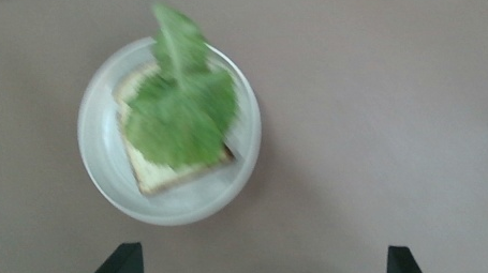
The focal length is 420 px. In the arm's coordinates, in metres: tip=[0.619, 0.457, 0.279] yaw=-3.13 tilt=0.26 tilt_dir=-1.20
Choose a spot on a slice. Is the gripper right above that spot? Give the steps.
Slice: pixel (154, 178)
Spot straight below the gripper: (309, 193)
Gap right in the image ≈ -0.166 m
Gap up in the image ≈ 0.018 m
Image right, in the arm's axes = (cos(yaw), sin(yaw)) = (cos(-3.13), sin(-3.13)) = (-1.000, -0.012)
Image up, in the arm's axes = (-sin(yaw), cos(yaw)) = (0.012, -1.000)
Move = gap right × image right + gap up × image up = -0.166 × (-1.000, -0.012) + 0.018 × (0.012, -1.000) = (0.166, -0.016) m
New position = tip + move = (0.619, 0.457) + (0.166, -0.016) = (0.785, 0.441) m
Length of the move = √(0.166² + (-0.016)²) = 0.167 m
Lined up (within 0.02 m)? 0.167 ≥ 0.02, so no
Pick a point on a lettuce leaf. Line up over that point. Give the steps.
Lettuce leaf: pixel (182, 108)
Spot straight below the gripper: (309, 193)
Gap right in the image ≈ -0.124 m
Gap up in the image ≈ 0.088 m
Image right, in the arm's axes = (cos(yaw), sin(yaw)) = (cos(-3.13), sin(-3.13)) = (-1.000, -0.012)
Image up, in the arm's axes = (-sin(yaw), cos(yaw)) = (0.012, -1.000)
Move = gap right × image right + gap up × image up = -0.124 × (-1.000, -0.012) + 0.088 × (0.012, -1.000) = (0.125, -0.087) m
New position = tip + move = (0.619, 0.457) + (0.125, -0.087) = (0.744, 0.370) m
Length of the move = √(0.125² + (-0.087)²) = 0.152 m
Lined up to begin with (within 0.02 m)? 0.152 ≥ 0.02, so no
